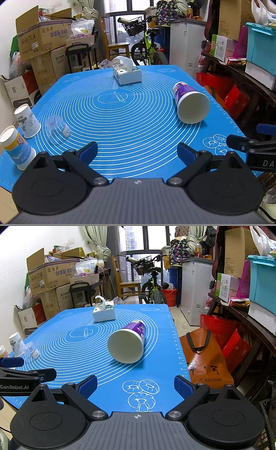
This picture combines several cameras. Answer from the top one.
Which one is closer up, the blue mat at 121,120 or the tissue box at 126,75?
The blue mat.
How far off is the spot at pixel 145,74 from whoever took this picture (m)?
0.564 metres.
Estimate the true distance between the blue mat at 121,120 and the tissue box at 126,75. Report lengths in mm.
214 millimetres.
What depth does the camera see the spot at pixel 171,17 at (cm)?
155.6 centimetres.
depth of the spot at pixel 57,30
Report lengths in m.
0.666 metres.
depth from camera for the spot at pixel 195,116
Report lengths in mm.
278 millimetres.
